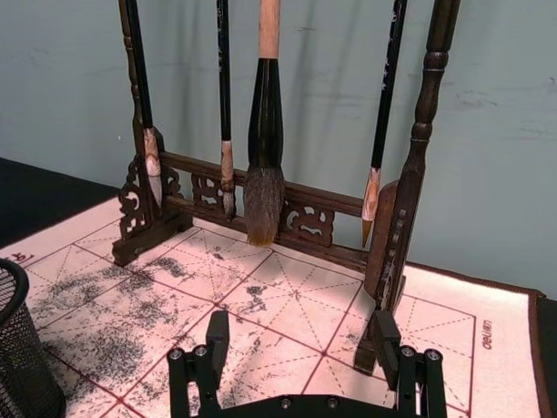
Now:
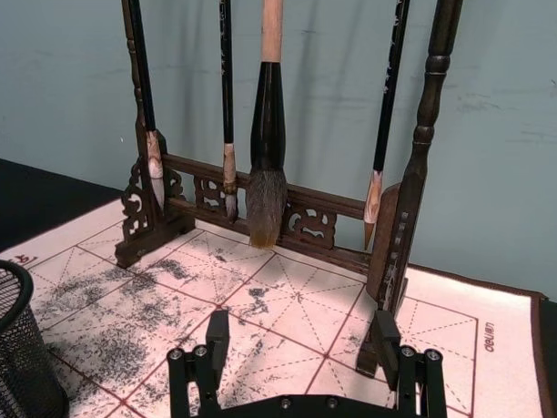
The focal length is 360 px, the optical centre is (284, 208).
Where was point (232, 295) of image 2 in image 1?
[230, 293]
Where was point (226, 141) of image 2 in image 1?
[223, 138]
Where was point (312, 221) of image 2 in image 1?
[310, 219]
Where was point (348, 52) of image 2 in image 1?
[346, 49]
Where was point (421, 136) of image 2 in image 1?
[419, 133]
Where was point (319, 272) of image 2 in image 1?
[318, 270]
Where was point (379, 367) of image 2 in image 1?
[377, 365]
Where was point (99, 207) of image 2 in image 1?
[96, 205]
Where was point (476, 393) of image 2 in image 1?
[474, 391]
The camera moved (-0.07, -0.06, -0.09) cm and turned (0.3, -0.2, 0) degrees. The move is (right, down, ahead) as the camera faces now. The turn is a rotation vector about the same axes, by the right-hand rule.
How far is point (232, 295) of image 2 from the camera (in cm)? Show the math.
Match in image 1: (230, 293)
Lens distortion: small
Without the rotation = (230, 293) rotated by (-0.3, 0.2, 0) degrees = (231, 295)
Parallax in x = 231 − 232 = -1 px, too small to triangulate
Estimated depth ≈ 32.8 cm
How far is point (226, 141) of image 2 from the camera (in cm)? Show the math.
Match in image 1: (223, 138)
Lens distortion: small
Without the rotation = (223, 138) rotated by (-0.3, 0.2, 0) degrees = (224, 140)
Parallax in x = 224 − 226 = -2 px, too small to triangulate
Estimated depth ≈ 28.5 cm
